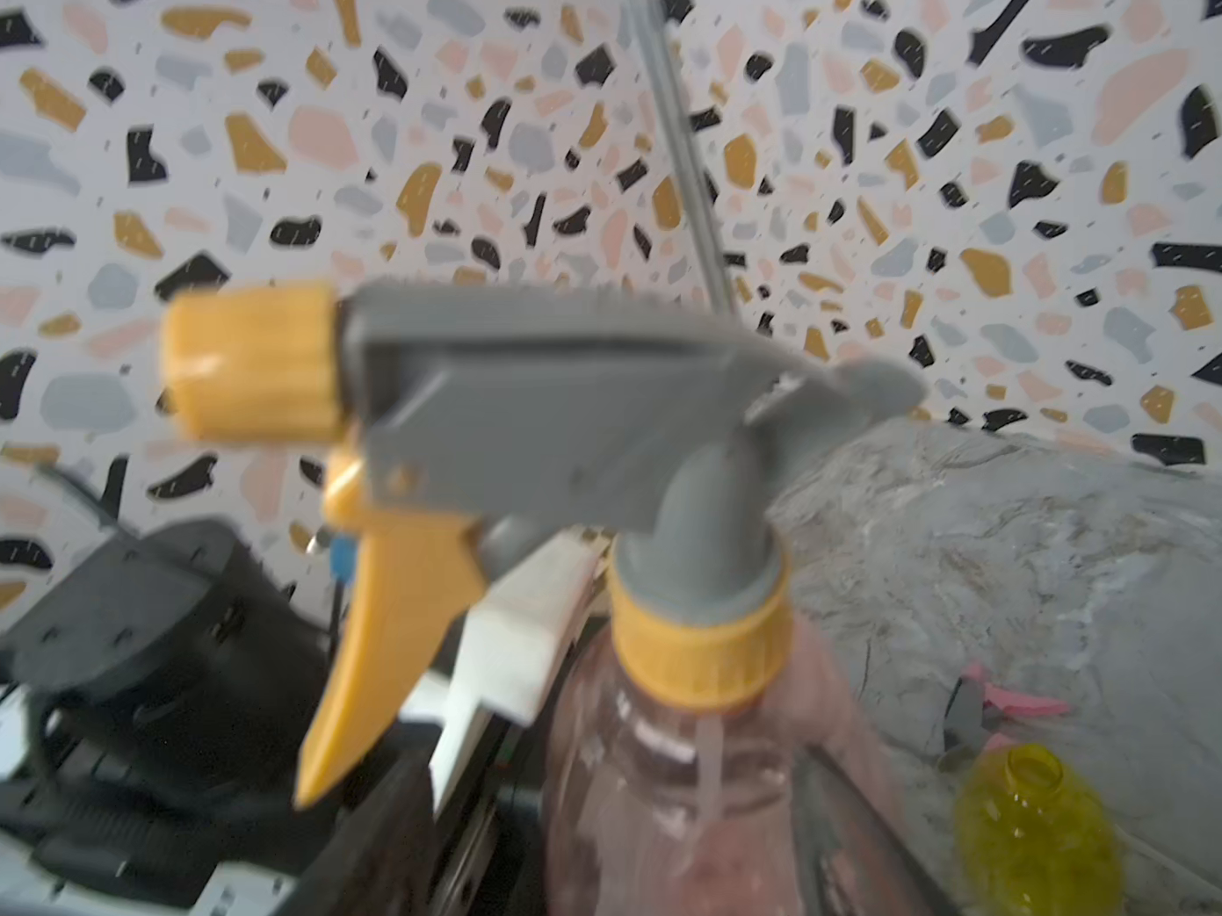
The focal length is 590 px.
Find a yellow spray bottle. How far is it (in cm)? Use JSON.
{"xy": [1036, 843], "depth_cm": 32.9}
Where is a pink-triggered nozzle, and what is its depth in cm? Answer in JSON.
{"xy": [1004, 704], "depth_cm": 46.3}
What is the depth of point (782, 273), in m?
0.825
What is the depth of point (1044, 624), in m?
0.514
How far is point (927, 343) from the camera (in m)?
0.725
